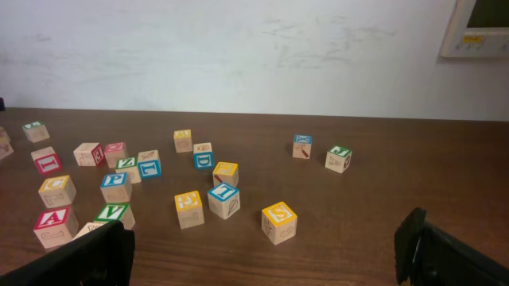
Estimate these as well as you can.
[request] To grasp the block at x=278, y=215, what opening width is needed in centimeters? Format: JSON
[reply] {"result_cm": 4.3}
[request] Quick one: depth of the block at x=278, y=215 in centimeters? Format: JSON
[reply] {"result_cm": 30.0}
